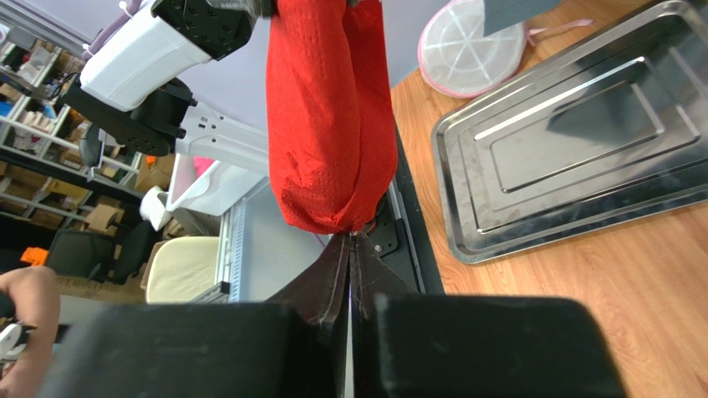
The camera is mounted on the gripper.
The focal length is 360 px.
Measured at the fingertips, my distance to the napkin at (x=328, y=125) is 6.3 centimeters.
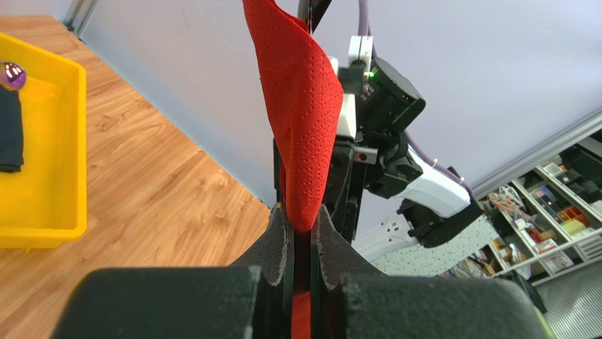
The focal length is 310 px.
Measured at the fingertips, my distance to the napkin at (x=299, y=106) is 6.0 centimeters.
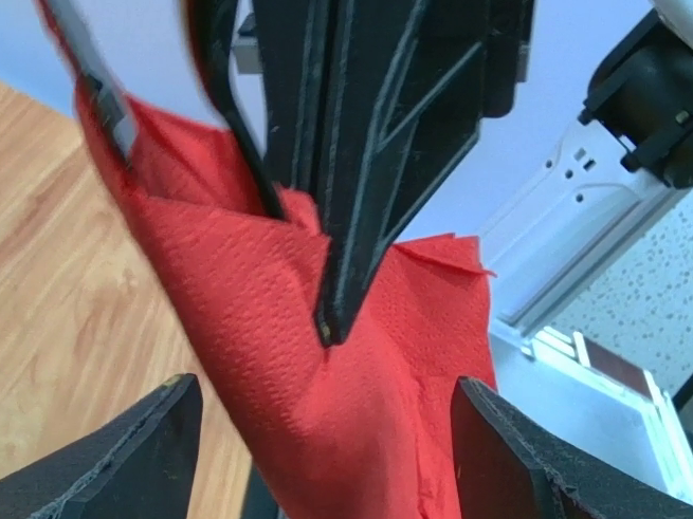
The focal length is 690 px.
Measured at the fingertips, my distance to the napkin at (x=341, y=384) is 1.1 centimeters.
